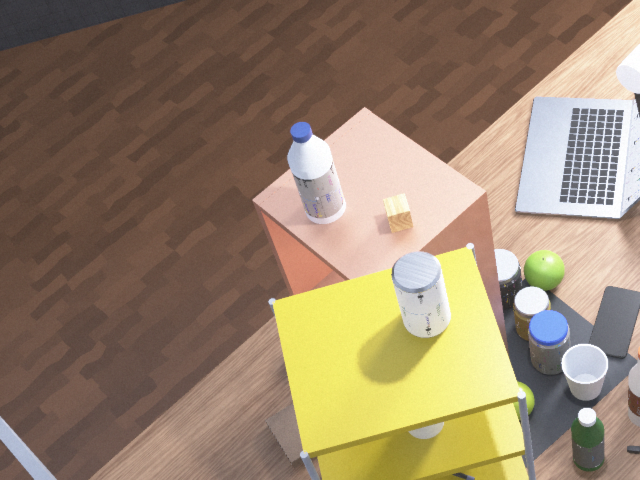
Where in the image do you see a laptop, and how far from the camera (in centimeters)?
(581, 159), 257.3 centimeters

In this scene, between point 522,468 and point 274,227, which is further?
point 274,227

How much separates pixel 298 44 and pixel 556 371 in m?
2.206

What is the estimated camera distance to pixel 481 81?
155.01 inches

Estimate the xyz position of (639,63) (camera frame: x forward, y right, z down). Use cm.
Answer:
(188.8, 50.7, -28.0)

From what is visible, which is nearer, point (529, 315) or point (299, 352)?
point (299, 352)

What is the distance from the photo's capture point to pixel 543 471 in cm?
219.2

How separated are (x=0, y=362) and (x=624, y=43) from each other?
2.086 metres

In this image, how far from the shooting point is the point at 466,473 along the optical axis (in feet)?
6.086

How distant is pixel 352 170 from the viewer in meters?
1.918

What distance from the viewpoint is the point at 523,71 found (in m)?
3.927

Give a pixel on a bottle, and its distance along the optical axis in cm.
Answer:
(315, 176), 177.2 cm

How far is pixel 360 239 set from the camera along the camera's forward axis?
1.835 meters

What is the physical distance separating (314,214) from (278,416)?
625 millimetres

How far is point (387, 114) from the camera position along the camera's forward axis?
12.908 ft

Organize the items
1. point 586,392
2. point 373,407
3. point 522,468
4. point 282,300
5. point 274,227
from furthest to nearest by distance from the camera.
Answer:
point 586,392 > point 274,227 > point 522,468 > point 282,300 > point 373,407

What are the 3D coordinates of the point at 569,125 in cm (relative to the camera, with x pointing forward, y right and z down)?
(263.5, 55.3, -25.4)

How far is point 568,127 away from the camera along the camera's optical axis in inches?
103.64

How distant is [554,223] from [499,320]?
1.475 ft
